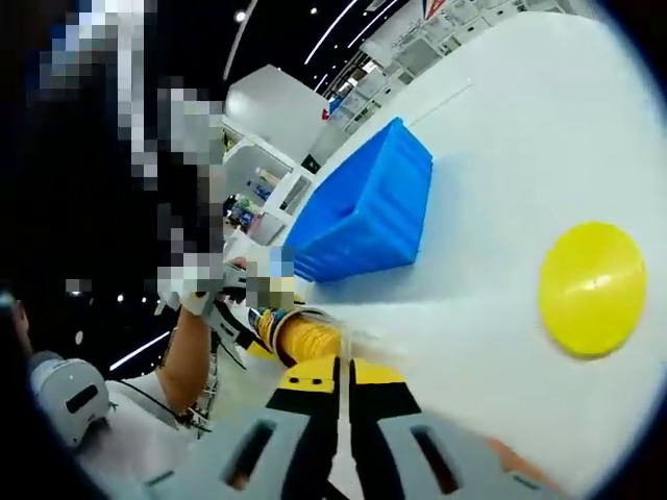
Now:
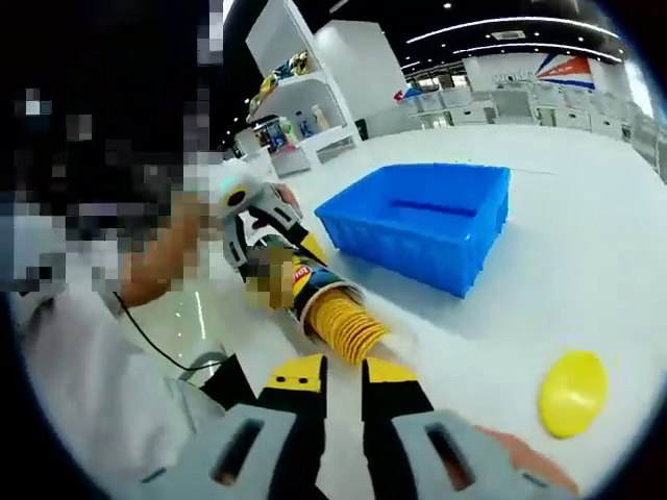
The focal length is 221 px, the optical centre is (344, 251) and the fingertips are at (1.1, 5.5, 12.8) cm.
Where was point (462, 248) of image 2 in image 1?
[369, 220]
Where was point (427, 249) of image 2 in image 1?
[349, 239]
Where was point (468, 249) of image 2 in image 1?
[378, 217]
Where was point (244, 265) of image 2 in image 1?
[239, 336]
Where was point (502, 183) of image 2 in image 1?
[390, 137]
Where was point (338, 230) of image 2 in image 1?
[306, 265]
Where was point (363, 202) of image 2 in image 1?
[314, 230]
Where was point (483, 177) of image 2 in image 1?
[378, 143]
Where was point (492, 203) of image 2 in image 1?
[385, 161]
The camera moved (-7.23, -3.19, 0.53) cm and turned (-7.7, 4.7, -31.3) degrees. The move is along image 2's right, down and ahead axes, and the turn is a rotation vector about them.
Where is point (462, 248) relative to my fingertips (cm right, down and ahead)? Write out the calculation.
Match in image 1: (369, 220)
Lens distortion: too large to triangulate
Estimated depth ≈ 14.8 cm
Right of the camera ≈ 8.8 cm
Down from the camera ≈ -0.2 cm
From the fingertips = (right, down, depth) − fingertips = (8.8, -0.2, 14.8) − (1.1, 5.5, 12.8) = (7.7, -5.7, 2.0) cm
Between the fingers? no
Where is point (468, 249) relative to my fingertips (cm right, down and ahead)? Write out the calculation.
Match in image 1: (378, 217)
Lens distortion: too large to triangulate
Estimated depth ≈ 15.5 cm
Right of the camera ≈ 9.8 cm
Down from the camera ≈ -0.1 cm
From the fingertips = (right, down, depth) − fingertips = (9.8, -0.1, 15.5) − (1.1, 5.5, 12.8) = (8.7, -5.6, 2.7) cm
Between the fingers? no
